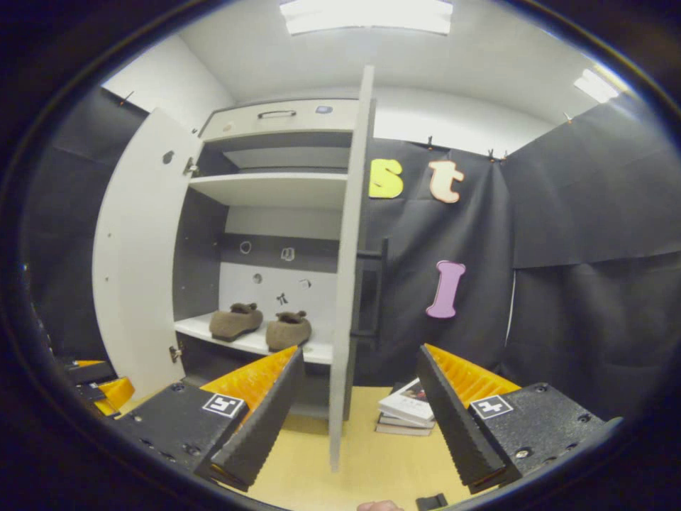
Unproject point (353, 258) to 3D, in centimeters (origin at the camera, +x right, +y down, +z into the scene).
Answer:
(1.2, 0.3, 21.3)

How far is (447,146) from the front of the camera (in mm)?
1052

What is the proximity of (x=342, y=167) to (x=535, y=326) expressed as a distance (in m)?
1.103

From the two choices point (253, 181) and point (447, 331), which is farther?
point (447, 331)

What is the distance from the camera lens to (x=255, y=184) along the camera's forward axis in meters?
0.546

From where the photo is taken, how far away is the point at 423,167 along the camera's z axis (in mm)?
1059

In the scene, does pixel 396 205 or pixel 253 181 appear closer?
pixel 253 181

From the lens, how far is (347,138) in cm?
55.3

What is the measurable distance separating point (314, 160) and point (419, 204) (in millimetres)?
579

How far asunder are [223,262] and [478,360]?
127.4 cm

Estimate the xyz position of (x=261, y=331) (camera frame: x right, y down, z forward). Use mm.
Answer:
(-235, 247, 603)

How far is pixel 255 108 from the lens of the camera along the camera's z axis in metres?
0.517

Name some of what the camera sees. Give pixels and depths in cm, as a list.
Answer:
- stacked books [408, 411]: 48.8 cm

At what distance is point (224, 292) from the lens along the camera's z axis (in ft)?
2.522

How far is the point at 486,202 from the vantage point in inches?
37.64

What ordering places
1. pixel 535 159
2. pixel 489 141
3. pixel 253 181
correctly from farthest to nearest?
pixel 489 141
pixel 535 159
pixel 253 181

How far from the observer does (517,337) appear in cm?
77.1

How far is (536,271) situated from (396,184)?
82.9 centimetres
